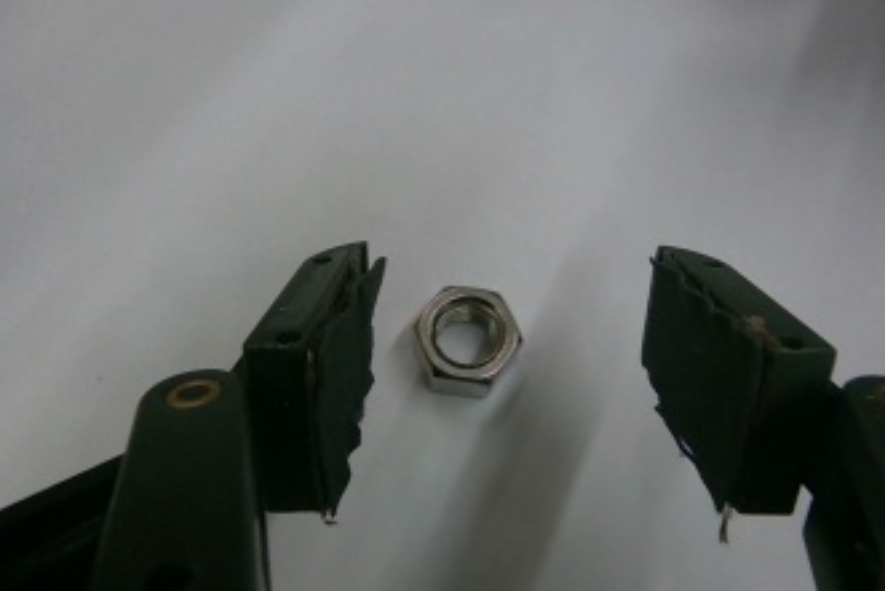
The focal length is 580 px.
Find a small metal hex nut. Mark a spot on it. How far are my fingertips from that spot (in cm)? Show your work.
Where the fingertips would meet: at (506, 309), depth ≈ 11.4 cm
Small metal hex nut: at (463, 303), depth ≈ 12.5 cm
Forward = object depth − fingertip depth = 12.5 − 11.4 = 1.1 cm
Right of the fingertips ≈ -0.8 cm
Down from the fingertips ≈ 0.0 cm
Total distance = √(forward² + right² + down²) = √(1.1² + (-0.8)² + 0.0²) = 1.4 cm
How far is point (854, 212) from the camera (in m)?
0.152
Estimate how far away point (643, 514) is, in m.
0.118
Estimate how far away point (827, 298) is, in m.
0.141
